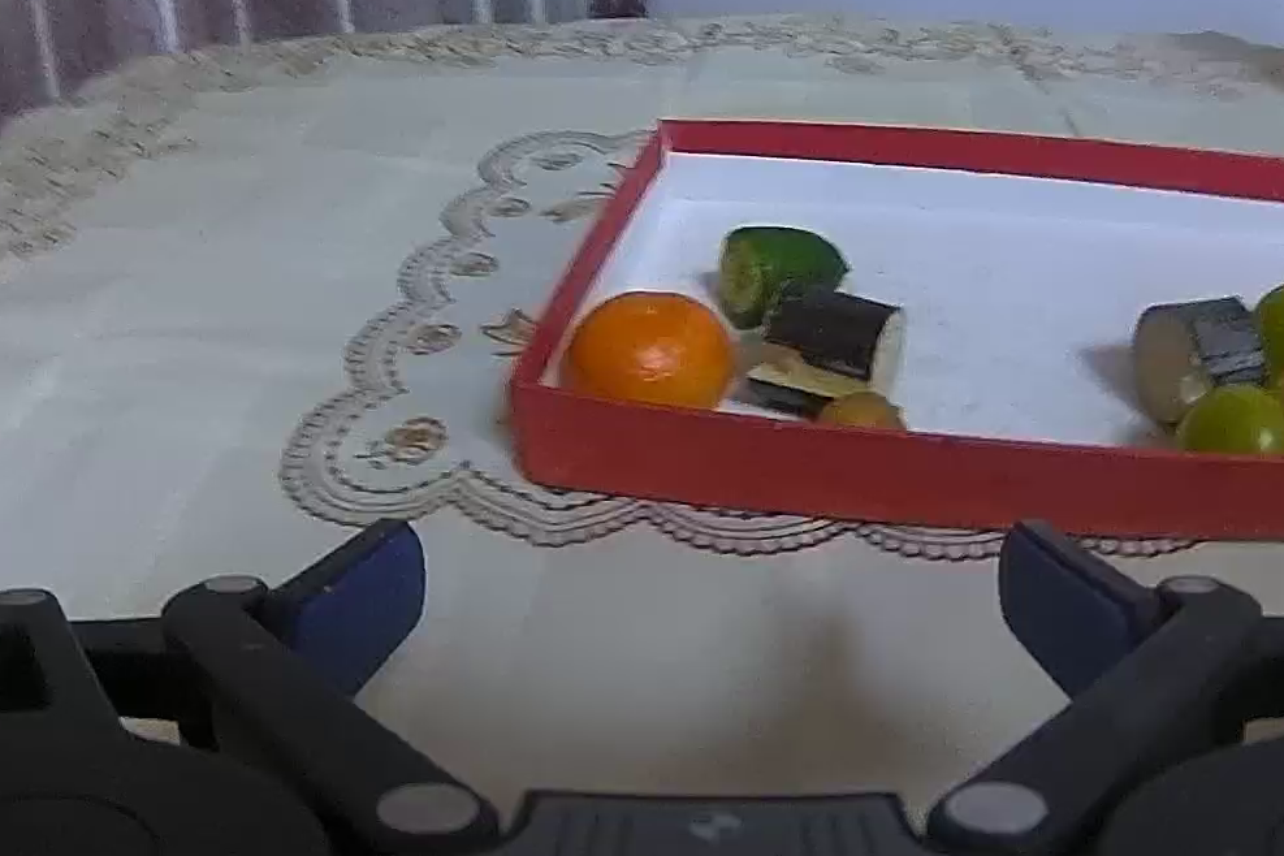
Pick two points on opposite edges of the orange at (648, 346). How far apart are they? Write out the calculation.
Physical span ≈ 4.5 cm
Opposite edges: (571, 338), (732, 356)
Span in pixels = √((732 - 571)² + (356 - 338)²) = 162 px
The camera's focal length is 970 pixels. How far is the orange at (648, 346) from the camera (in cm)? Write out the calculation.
Depth = focal length × physical span / span in pixels = 970 × 4.5 / 162 = 26.9 cm
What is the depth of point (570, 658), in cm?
20.3
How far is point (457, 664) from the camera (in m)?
0.200
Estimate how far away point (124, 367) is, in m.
0.300
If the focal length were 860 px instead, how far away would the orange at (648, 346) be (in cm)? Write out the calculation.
Depth = focal length × physical span / span in pixels = 860 × 4.5 / 162 = 23.9 cm
